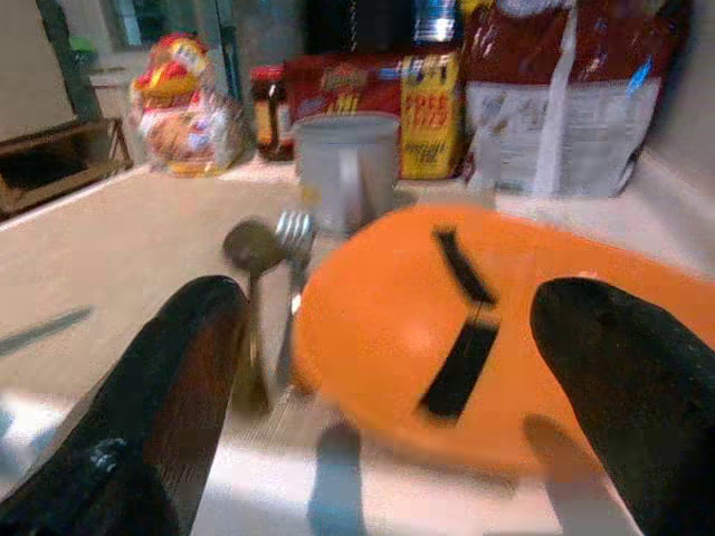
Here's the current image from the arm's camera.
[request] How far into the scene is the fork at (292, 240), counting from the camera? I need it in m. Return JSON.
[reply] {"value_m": 0.331}
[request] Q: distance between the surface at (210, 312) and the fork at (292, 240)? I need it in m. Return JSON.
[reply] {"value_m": 0.254}
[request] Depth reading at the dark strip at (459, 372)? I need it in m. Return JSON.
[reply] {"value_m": 0.196}
